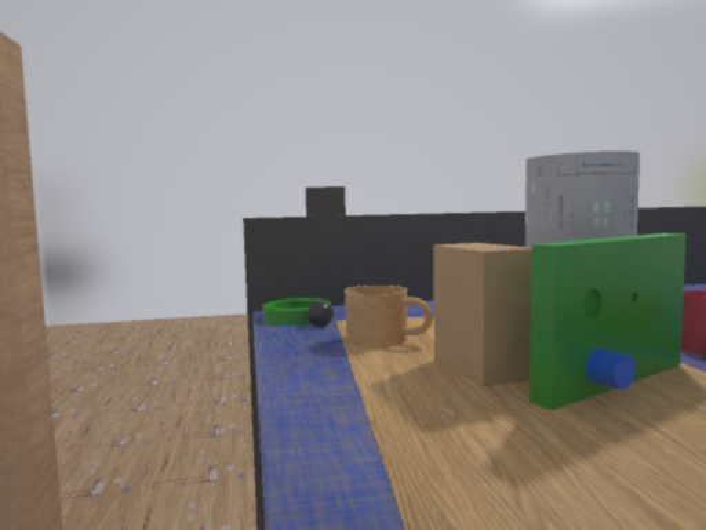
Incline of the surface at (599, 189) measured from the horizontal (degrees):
90°
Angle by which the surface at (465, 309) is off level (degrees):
90°
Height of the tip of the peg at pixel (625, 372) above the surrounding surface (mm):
27mm
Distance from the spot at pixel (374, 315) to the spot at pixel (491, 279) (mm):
196mm
